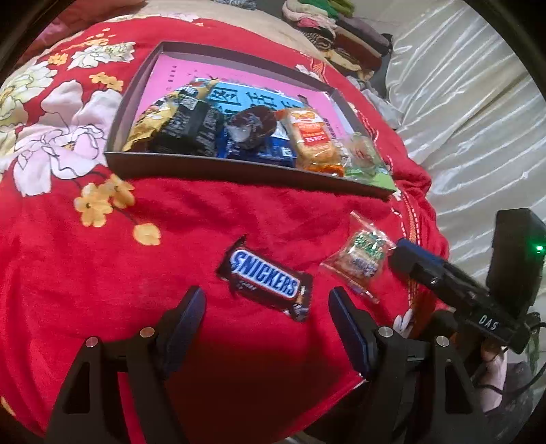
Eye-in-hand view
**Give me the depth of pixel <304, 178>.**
approximately 0.164 m

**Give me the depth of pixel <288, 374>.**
approximately 0.124 m

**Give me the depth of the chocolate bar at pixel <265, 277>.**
approximately 0.131 m

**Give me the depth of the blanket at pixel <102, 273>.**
approximately 0.091 m

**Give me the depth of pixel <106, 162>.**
approximately 0.096 m

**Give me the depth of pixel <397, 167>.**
approximately 0.315 m

